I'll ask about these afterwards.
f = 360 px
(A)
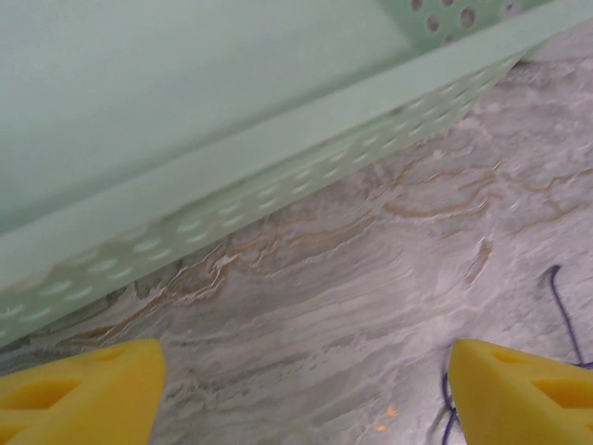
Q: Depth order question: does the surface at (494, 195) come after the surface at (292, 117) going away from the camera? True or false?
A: true
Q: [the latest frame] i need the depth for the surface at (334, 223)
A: about 16.6 centimeters
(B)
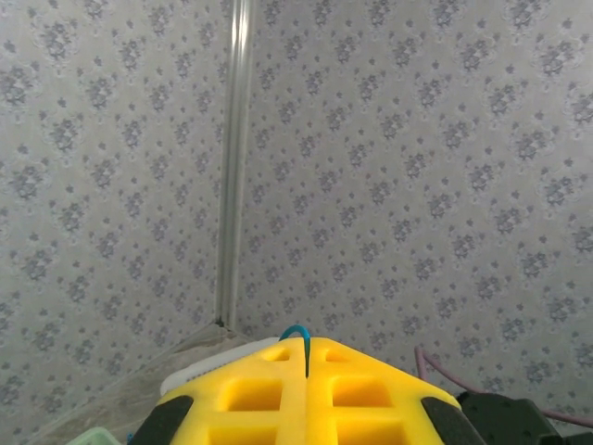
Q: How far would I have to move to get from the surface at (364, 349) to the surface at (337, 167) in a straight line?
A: about 40.1 centimeters
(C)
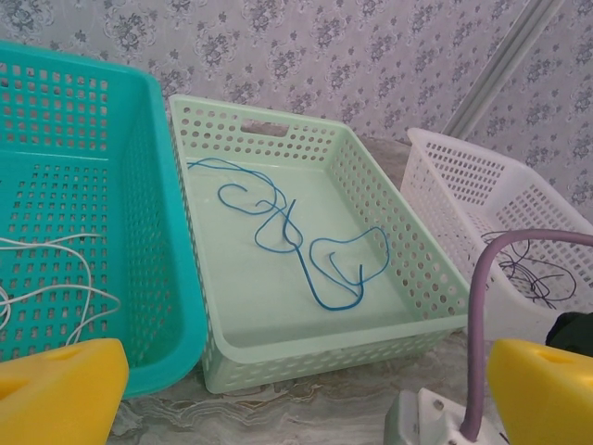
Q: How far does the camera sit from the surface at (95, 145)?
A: about 40.3 centimeters
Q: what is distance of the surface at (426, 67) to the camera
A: about 72.4 centimeters
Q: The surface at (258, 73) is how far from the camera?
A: about 59.3 centimeters
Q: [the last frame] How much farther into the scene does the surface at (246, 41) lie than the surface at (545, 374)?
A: about 47.4 centimeters
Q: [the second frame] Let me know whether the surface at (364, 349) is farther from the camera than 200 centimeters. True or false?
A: false
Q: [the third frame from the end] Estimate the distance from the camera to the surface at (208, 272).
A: about 15.4 centimeters
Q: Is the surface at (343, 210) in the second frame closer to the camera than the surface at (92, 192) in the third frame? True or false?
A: false
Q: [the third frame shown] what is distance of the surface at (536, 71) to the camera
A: about 73.5 centimeters
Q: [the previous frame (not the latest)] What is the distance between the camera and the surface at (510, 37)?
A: about 56.3 centimeters
